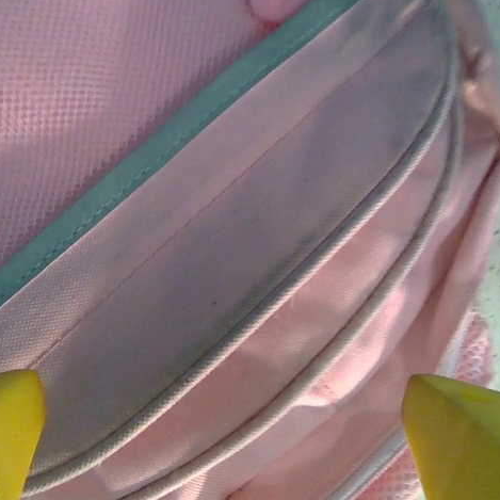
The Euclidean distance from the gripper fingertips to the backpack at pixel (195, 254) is 41 mm.
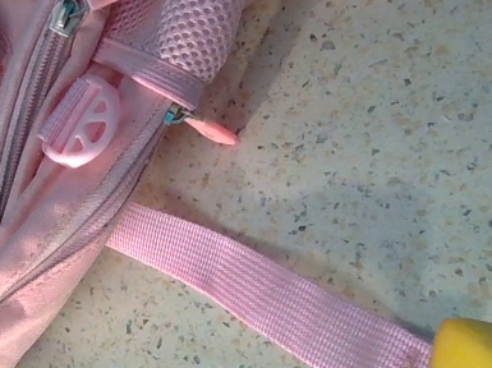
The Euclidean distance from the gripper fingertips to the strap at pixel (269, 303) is 96 mm.
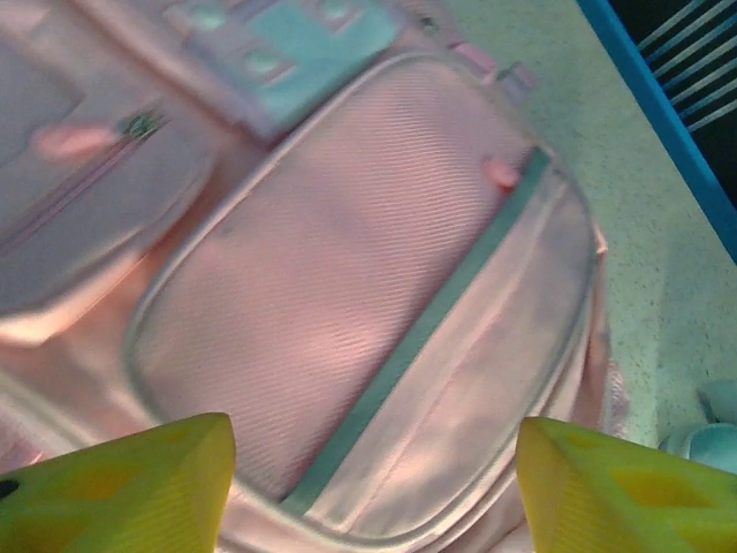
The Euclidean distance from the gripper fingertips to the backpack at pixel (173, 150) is 161 mm.
